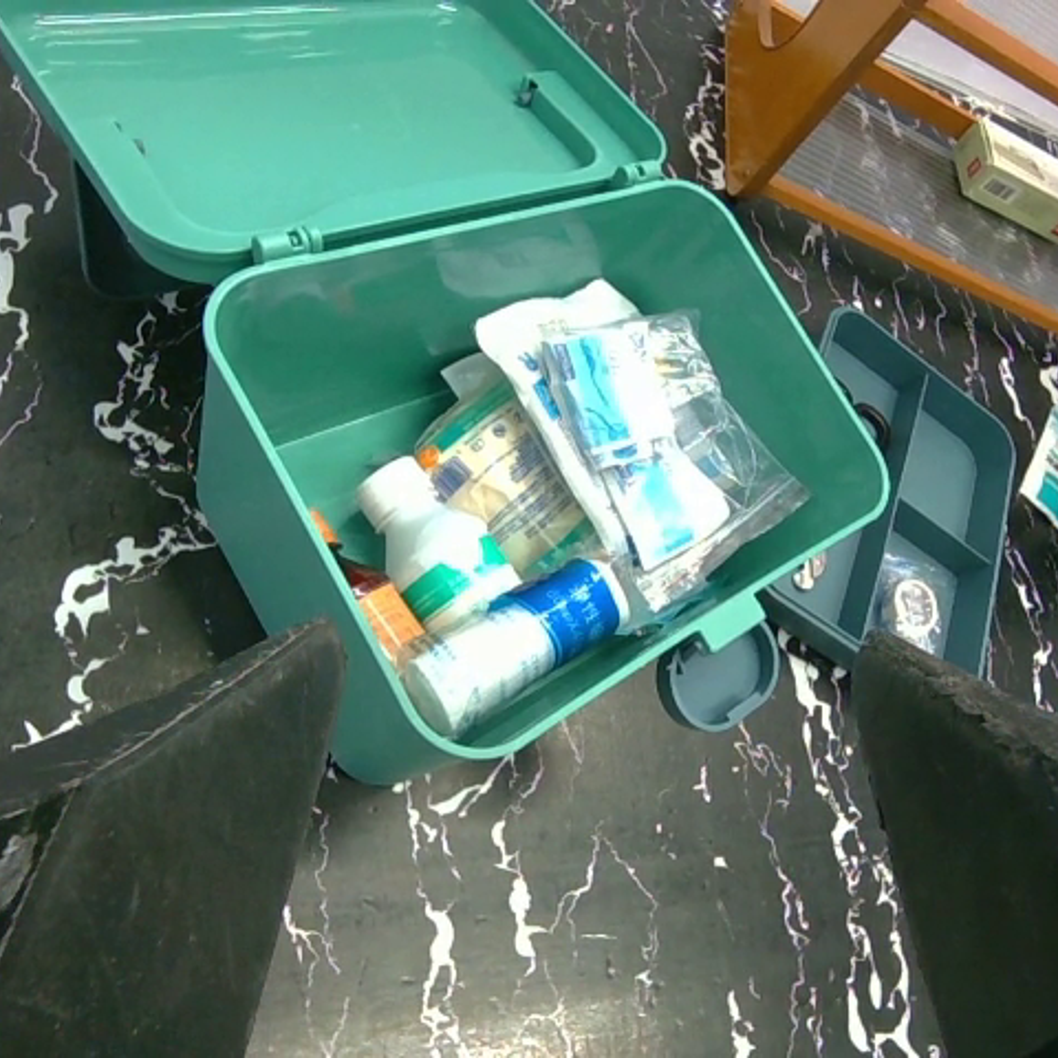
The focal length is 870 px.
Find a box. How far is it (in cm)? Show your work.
Position in the image: (1008, 175)
Edges: (1005, 214), (1041, 151)
Span in the image = √((1041 - 1005)² + (214 - 151)²) = 73 px
Actual span ≈ 5.9 cm
Depth = focal length · actual span / span in the image = 870 · 5.9 / 73 = 70.3 cm
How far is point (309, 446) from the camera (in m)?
0.364
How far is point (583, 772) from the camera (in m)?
0.372
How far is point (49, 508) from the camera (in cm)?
31.3
